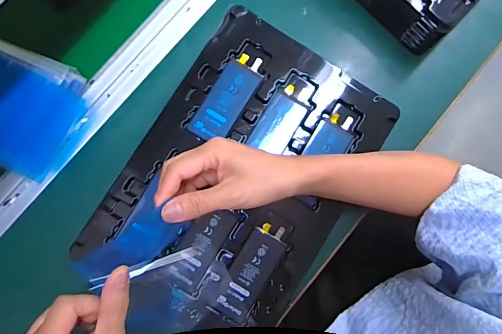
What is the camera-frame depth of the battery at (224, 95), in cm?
44.1
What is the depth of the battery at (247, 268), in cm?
42.8
